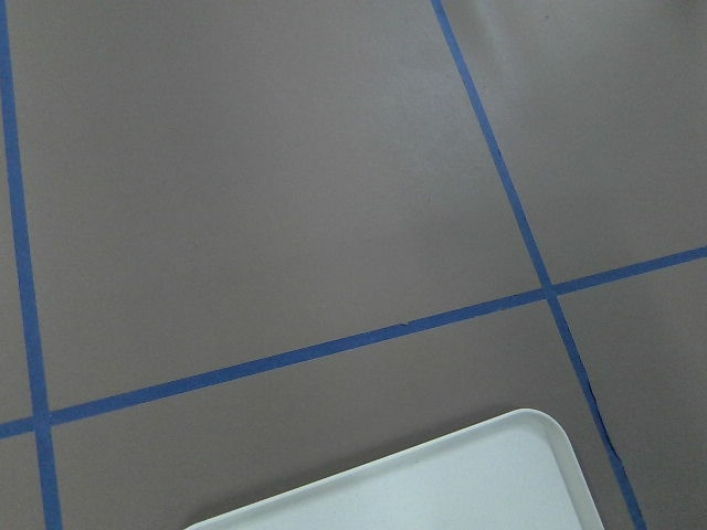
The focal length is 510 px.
the point at (453, 160) camera depth: 467 mm
the point at (523, 319) camera depth: 431 mm
range to the point at (315, 379): 387 mm
